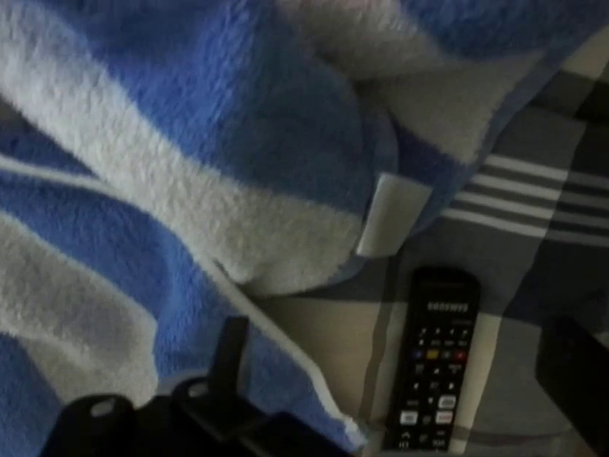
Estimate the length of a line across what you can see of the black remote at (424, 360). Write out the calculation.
True span ≈ 4.1 cm
Edge pixels: (399, 356), (466, 367)
Span in pixels = √((466 − 399)² + (367 − 356)²) = 68 px
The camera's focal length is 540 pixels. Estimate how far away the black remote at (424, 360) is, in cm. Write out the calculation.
Depth = focal length × true span / span in pixels = 540 × 4.1 / 68 = 32.6 cm
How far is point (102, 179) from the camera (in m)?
0.20
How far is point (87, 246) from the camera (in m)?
0.23
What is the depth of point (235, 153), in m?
0.18
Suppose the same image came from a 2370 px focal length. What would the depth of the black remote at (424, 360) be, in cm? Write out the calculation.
Depth = focal length × true span / span in pixels = 2370 × 4.1 / 68 = 142.9 cm
